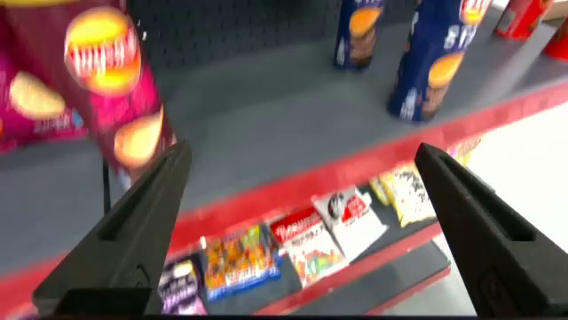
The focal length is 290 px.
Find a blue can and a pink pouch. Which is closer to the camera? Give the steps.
Blue can: pixel (446, 20), depth ≈ 29.9 cm
Pink pouch: pixel (93, 65), depth ≈ 18.4 cm
Compare the depths: 18.4 < 29.9
Answer: pink pouch
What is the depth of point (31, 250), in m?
0.260
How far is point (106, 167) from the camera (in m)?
0.338
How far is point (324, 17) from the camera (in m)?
0.543
